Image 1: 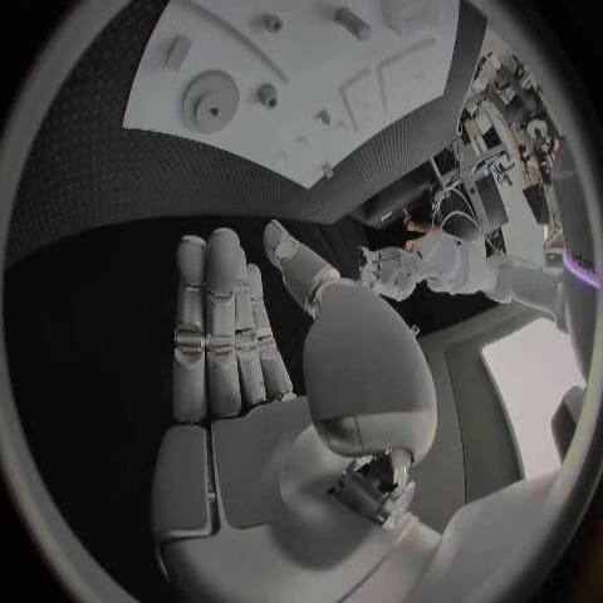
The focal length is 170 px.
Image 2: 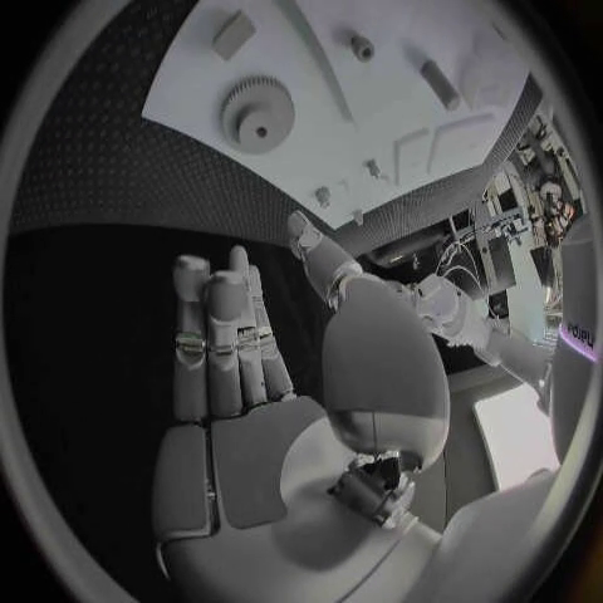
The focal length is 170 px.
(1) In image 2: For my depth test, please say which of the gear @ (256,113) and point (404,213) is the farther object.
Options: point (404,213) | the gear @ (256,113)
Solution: point (404,213)
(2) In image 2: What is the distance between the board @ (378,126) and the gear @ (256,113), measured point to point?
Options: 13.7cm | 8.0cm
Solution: 13.7cm
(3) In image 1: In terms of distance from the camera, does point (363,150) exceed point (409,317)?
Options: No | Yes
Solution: No
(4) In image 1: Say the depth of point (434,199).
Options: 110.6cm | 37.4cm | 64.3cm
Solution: 110.6cm
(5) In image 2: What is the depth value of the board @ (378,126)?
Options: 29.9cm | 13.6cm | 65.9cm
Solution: 13.6cm
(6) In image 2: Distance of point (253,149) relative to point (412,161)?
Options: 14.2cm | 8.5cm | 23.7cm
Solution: 23.7cm
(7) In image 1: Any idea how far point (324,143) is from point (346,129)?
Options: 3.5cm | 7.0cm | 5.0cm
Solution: 5.0cm
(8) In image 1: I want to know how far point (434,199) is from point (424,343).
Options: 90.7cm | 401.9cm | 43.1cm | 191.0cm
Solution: 191.0cm
